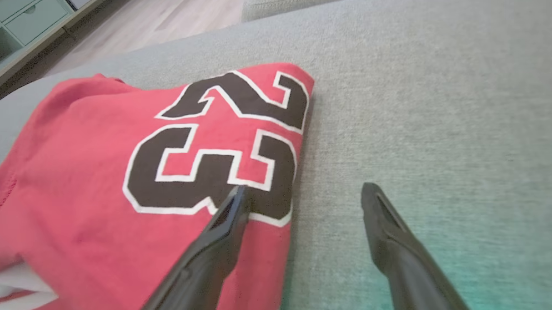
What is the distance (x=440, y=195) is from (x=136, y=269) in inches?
4.99

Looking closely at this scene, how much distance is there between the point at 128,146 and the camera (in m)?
0.139

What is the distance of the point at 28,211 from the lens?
156 mm

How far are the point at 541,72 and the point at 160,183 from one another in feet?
0.636

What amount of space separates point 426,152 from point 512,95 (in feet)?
0.185

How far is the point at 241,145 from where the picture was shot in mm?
119

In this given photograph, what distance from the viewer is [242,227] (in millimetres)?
95

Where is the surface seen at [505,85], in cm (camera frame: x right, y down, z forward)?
(11.8, -3.7, 13.1)

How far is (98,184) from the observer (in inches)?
5.37

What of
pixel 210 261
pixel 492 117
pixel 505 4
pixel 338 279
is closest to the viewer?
pixel 210 261

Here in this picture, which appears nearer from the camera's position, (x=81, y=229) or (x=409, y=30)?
(x=81, y=229)

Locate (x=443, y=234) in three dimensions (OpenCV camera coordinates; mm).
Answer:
(64, 30, 97)

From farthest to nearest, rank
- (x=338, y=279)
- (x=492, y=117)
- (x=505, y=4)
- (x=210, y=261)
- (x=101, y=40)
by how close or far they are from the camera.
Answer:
(x=101, y=40), (x=505, y=4), (x=492, y=117), (x=338, y=279), (x=210, y=261)

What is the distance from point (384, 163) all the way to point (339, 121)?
0.124 ft

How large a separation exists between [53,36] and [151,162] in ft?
7.763

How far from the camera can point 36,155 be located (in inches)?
7.14

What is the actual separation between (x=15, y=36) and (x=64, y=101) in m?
2.093

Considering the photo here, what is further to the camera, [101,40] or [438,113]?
[101,40]

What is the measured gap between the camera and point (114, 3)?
2.538 m

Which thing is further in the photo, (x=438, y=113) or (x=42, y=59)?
(x=42, y=59)

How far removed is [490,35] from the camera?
0.160 meters

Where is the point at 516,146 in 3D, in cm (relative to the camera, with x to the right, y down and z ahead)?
(10.4, -0.4, 10.8)

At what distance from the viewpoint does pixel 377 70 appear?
0.169 meters
